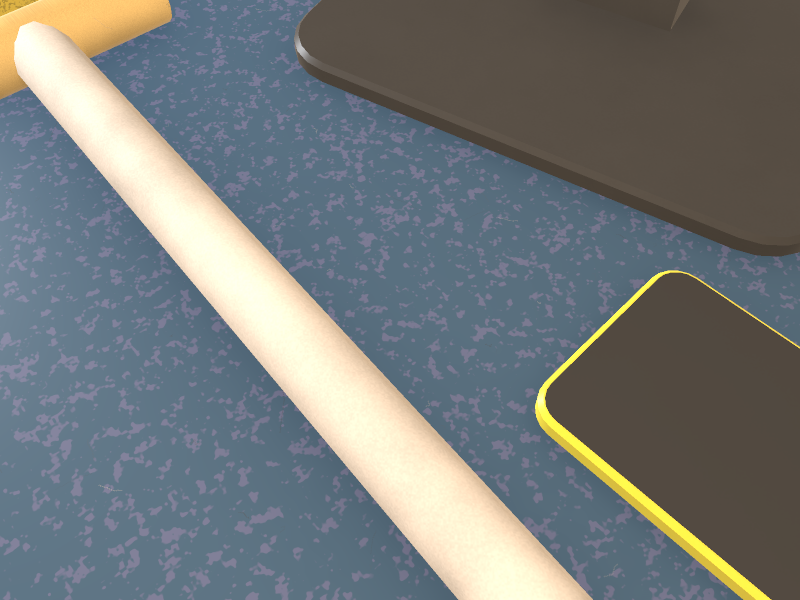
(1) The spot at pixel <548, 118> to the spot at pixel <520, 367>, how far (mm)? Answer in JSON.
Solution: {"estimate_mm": 103}
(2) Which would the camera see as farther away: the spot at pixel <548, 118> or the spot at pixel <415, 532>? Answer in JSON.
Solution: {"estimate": "spot at pixel <548, 118>"}
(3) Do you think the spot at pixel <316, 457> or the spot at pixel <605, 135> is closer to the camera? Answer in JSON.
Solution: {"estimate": "spot at pixel <316, 457>"}
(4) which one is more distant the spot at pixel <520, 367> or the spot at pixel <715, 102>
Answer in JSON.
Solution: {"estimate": "spot at pixel <715, 102>"}
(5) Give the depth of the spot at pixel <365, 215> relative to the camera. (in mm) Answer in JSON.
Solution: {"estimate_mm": 280}
